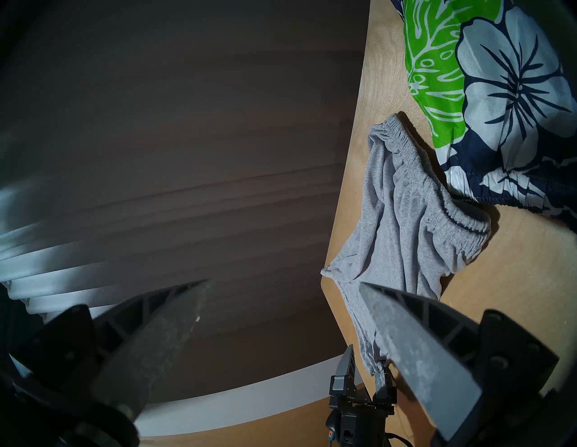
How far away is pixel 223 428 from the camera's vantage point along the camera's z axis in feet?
3.411

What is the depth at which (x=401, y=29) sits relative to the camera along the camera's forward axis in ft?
0.637

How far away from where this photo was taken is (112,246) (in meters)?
0.998

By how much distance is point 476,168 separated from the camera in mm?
151

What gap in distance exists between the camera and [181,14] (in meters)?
0.502

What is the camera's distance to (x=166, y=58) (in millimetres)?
582

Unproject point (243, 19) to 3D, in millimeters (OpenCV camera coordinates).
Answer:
(-126, -612, 564)

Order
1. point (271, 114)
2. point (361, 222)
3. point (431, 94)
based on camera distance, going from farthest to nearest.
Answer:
point (271, 114) → point (361, 222) → point (431, 94)

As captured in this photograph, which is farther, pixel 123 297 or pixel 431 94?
pixel 123 297

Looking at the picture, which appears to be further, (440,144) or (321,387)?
(321,387)

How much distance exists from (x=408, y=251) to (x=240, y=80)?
751mm

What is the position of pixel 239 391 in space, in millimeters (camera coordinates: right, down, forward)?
(-270, 997, 1176)

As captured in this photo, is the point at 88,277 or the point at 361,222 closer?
the point at 361,222

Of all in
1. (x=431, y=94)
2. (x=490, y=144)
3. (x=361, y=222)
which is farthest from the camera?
(x=361, y=222)

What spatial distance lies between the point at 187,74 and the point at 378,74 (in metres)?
0.644

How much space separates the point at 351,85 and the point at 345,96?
0.161 ft

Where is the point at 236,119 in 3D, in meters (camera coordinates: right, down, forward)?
(-0.179, -0.380, 0.783)

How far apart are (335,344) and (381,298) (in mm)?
2283

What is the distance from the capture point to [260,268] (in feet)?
4.773

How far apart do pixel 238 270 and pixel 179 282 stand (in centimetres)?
37.3

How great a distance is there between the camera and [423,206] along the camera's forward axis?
0.199m

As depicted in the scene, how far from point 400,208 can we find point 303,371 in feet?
4.596

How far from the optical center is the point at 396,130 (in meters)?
0.231
